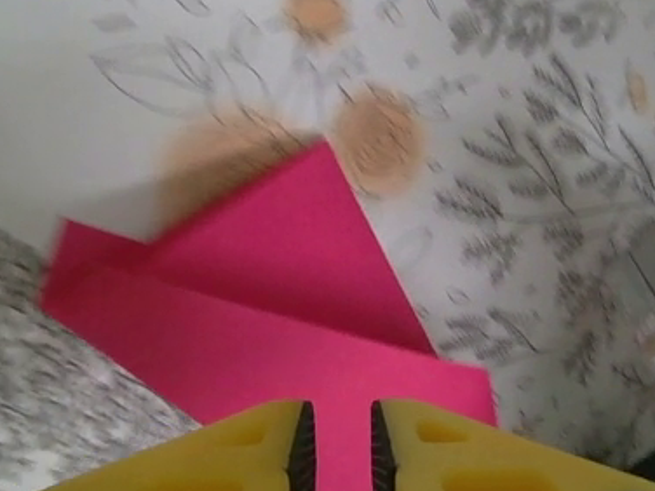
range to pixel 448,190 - 19.1 centimeters
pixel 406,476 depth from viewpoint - 7.0 centimeters
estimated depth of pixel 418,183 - 18.6 centimeters
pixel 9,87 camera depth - 13.2 centimeters
